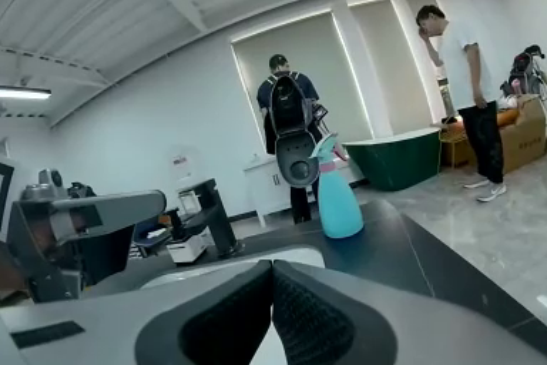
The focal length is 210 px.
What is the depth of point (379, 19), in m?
2.76
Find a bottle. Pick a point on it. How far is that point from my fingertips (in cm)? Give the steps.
Where the fingertips would meet: at (257, 255), depth ≈ 10.7 cm
Bottle: at (339, 208), depth ≈ 39.8 cm
Forward = object depth - fingertip depth = 39.8 - 10.7 = 29.1 cm
Right of the fingertips ≈ 14.0 cm
Down from the fingertips ≈ 5.2 cm
Total distance = √(forward² + right² + down²) = √(29.1² + 14.0² + 5.2²) = 32.7 cm
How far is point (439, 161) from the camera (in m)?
2.15
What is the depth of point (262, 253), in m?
0.45
